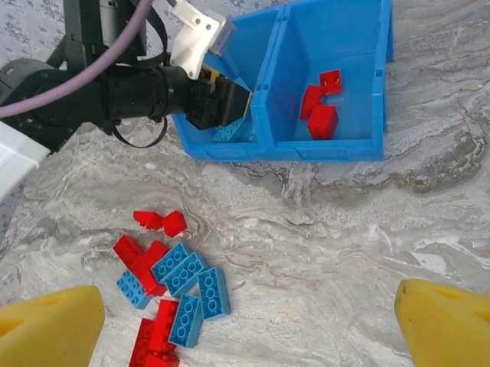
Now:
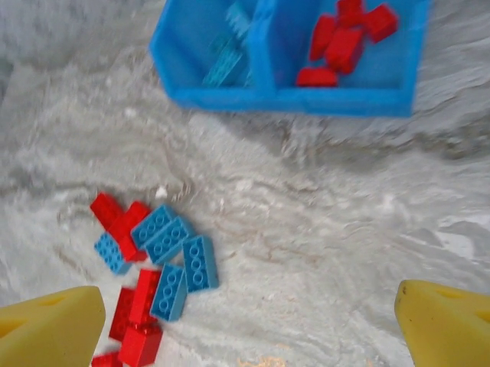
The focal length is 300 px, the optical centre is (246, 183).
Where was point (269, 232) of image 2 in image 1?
[274, 262]
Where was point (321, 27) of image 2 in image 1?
[308, 94]
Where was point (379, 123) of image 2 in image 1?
[360, 167]
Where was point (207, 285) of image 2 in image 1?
[220, 312]
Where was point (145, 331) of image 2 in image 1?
[164, 357]
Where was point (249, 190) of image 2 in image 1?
[255, 227]
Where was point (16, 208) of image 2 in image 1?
[42, 254]
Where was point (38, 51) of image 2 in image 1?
hidden
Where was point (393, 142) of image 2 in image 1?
[373, 181]
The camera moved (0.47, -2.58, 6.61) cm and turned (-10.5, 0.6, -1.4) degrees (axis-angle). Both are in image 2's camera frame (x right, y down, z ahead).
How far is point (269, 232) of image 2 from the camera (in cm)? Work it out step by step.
Same point in image 1: (274, 262)
Lens distortion: small
Corrected for the turn = (274, 262) rotated by (10.5, -0.6, 1.4) degrees = (269, 206)
Shift in y = 206 - 232 = -26 px
Pixels from centre = 206 - 183 = 23 px
Depth = (focal length * move down - pixels from centre * move ahead) / shift = (300 * (-2.58) - 23 * 6.61) / (-26) = (-774 - 152.03) / (-26) = -926.03 / (-26) = 35.6 cm
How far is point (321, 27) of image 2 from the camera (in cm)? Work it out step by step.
Same point in image 1: (308, 94)
Lens distortion: small
Corrected for the turn = (308, 94) rotated by (10.5, -0.6, 1.4) degrees = (312, 32)
Shift in x = 312 - 321 = -9 px, too small to triangulate
Estimated depth: about 37.1 cm
